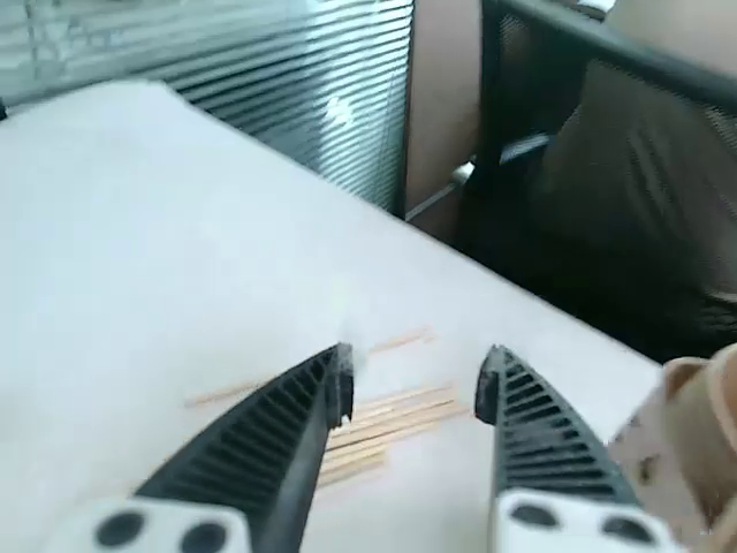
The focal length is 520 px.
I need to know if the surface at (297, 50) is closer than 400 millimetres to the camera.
Nope.
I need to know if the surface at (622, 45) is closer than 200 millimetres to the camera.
Nope.
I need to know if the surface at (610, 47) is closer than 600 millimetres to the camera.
Yep.
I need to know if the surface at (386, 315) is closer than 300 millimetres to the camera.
Nope.
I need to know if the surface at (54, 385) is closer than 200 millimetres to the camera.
Nope.
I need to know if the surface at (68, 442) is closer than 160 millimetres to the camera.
Nope.
